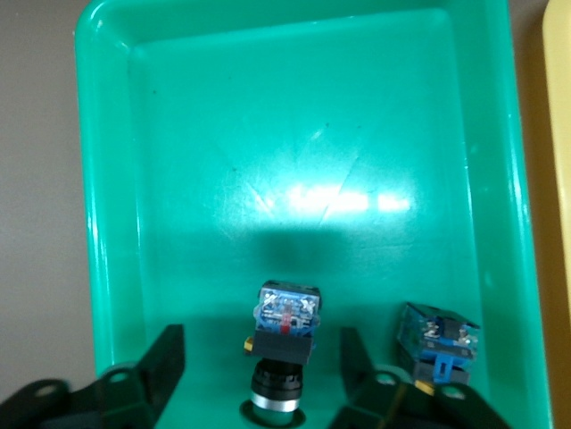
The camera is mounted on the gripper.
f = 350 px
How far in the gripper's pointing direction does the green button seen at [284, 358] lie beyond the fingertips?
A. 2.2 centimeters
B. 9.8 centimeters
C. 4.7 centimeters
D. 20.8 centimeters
A.
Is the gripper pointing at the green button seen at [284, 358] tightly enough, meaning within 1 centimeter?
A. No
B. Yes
A.
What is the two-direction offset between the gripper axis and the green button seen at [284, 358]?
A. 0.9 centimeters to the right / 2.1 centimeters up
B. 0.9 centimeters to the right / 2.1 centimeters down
B.
